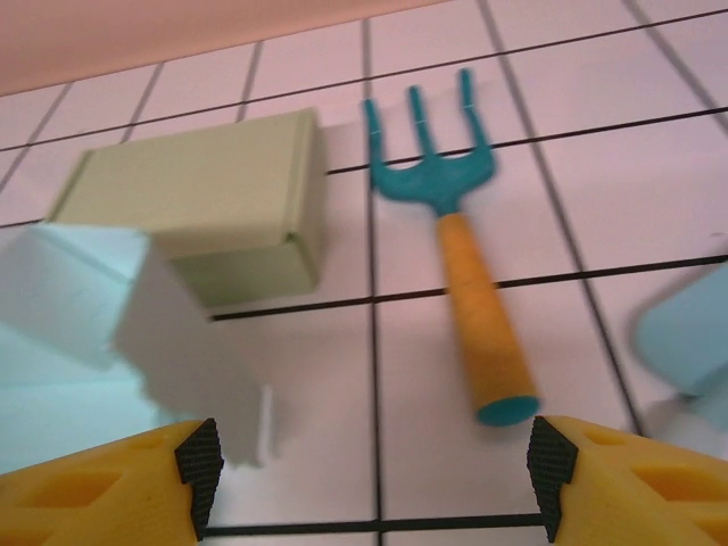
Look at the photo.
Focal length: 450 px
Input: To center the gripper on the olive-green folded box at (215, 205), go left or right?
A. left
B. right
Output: A
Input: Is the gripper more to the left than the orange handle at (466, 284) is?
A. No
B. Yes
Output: B
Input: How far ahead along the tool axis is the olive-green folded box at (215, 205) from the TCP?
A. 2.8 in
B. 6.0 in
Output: B
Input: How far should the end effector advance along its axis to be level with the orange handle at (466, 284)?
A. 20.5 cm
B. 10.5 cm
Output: B
